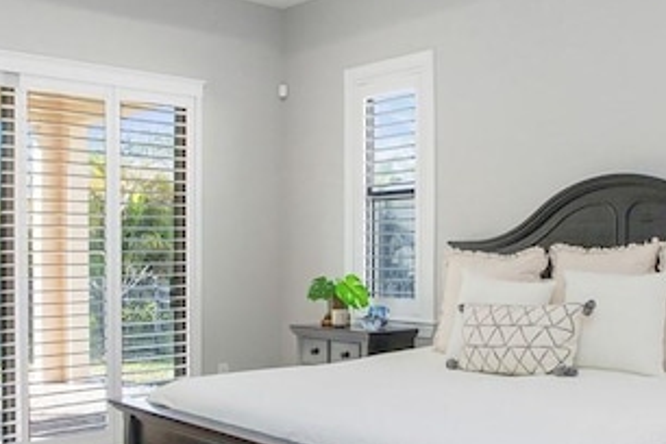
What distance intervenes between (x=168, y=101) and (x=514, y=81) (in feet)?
7.45

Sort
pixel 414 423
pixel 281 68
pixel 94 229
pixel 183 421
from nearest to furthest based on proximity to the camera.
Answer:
pixel 414 423, pixel 183 421, pixel 94 229, pixel 281 68

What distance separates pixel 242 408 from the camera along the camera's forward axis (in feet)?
9.36

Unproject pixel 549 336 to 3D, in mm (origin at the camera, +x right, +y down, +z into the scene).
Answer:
(874, 463, 3300)

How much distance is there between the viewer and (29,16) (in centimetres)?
484

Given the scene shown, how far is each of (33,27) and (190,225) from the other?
154 centimetres

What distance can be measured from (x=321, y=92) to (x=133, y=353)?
2178 mm

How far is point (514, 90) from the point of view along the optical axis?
4545 mm

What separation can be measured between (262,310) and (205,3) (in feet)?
7.08

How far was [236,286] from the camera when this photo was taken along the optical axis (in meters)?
5.79

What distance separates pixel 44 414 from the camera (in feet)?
15.8

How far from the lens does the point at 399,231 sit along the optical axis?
5.23 metres

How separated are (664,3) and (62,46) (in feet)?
10.9

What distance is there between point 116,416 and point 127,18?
8.23 ft

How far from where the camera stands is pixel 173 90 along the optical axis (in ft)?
17.9

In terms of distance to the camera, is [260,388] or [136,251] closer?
[260,388]

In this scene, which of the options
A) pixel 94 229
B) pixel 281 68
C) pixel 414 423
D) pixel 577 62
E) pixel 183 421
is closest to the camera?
pixel 414 423

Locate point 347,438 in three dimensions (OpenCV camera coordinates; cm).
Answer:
(4, 65, 243)

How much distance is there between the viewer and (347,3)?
5590 mm

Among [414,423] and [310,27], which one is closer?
[414,423]

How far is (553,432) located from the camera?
2.23 meters

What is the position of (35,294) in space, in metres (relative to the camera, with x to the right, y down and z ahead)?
(-1.73, 0.43, 4.79)
